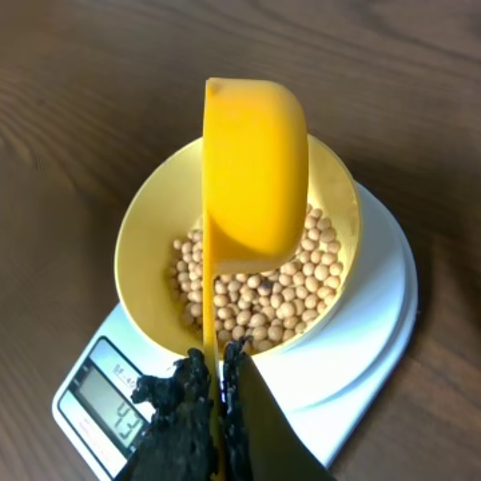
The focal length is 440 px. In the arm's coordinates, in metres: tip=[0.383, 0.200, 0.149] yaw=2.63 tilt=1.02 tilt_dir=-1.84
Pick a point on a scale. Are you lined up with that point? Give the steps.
Scale: pixel (328, 374)
Going straight down, the gripper lands at: (307, 452)
Gap right in the image ≈ 0.016 m
Gap up in the image ≈ 0.031 m
Image right, in the arm's axes = (cos(yaw), sin(yaw)) = (cos(2.63), sin(2.63)) = (-0.872, 0.490)
Image up, in the arm's axes = (-sin(yaw), cos(yaw)) = (-0.490, -0.872)
Move = gap right × image right + gap up × image up = 0.016 × (-0.872, 0.490) + 0.031 × (-0.490, -0.872) = (-0.029, -0.019) m
New position = tip + move = (0.383, 0.200) + (-0.029, -0.019) = (0.354, 0.181) m
Length of the move = √((-0.029)² + (-0.019)²) = 0.035 m
Lined up (within 0.02 m)? 0.035 ≥ 0.02, so no
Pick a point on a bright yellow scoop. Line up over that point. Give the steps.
Bright yellow scoop: pixel (255, 132)
Going straight down, the gripper lands at: (307, 452)
Gap right in the image ≈ 0.019 m (as if seen from straight overhead; perspective puts the point's pixel left of the landing spot)
Gap up in the image ≈ 0.064 m
Image right, in the arm's axes = (cos(yaw), sin(yaw)) = (cos(2.63), sin(2.63)) = (-0.872, 0.490)
Image up, in the arm's axes = (-sin(yaw), cos(yaw)) = (-0.490, -0.872)
Move = gap right × image right + gap up × image up = 0.019 × (-0.872, 0.490) + 0.064 × (-0.490, -0.872) = (-0.048, -0.046) m
New position = tip + move = (0.383, 0.200) + (-0.048, -0.046) = (0.335, 0.154) m
Length of the move = √((-0.048)² + (-0.046)²) = 0.066 m
Lined up before moving (within 0.02 m)? 0.066 ≥ 0.02, so no
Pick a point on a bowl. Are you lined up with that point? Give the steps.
Bowl: pixel (163, 213)
Going straight down, the gripper lands at: (307, 452)
Gap right in the image ≈ -0.056 m
Gap up in the image ≈ 0.116 m
Image right, in the arm's axes = (cos(yaw), sin(yaw)) = (cos(2.63), sin(2.63)) = (-0.872, 0.490)
Image up, in the arm's axes = (-sin(yaw), cos(yaw)) = (-0.490, -0.872)
Move = gap right × image right + gap up × image up = -0.056 × (-0.872, 0.490) + 0.116 × (-0.490, -0.872) = (-0.008, -0.129) m
New position = tip + move = (0.383, 0.200) + (-0.008, -0.129) = (0.375, 0.071) m
Length of the move = √((-0.008)² + (-0.129)²) = 0.129 m
Lined up (within 0.02 m)? 0.129 ≥ 0.02, so no
